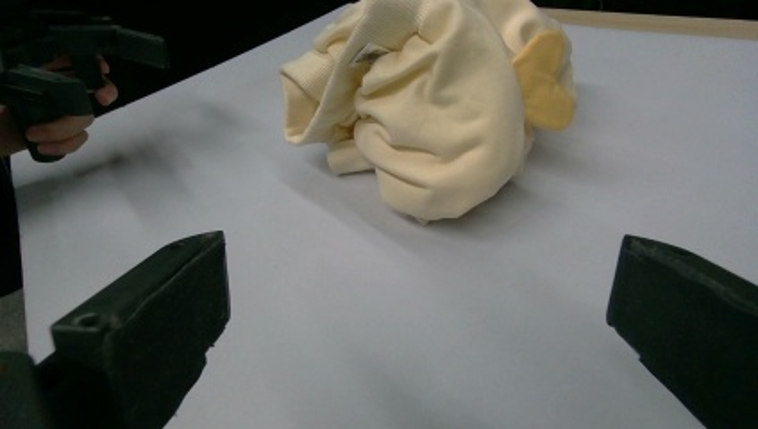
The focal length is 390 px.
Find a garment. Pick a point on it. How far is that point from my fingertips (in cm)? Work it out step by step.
Where the fingertips would meet: at (409, 237), depth: about 11.2 cm
Garment: at (437, 108), depth: about 19.1 cm
Ahead = object depth - fingertip depth = 19.1 - 11.2 = 7.9 cm
Right of the fingertips: about 2.0 cm
Down from the fingertips: about -5.9 cm
Total distance = sqrt(ahead^2 + right^2 + down^2) = sqrt(7.9^2 + 2.0^2 + (-5.9)^2) = 10.1 cm
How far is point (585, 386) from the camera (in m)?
0.14
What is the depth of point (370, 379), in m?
0.16
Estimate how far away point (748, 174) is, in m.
0.20
